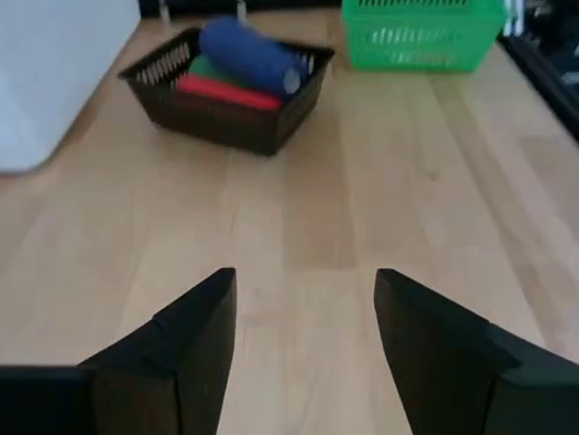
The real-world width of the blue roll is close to 1.5 inches.
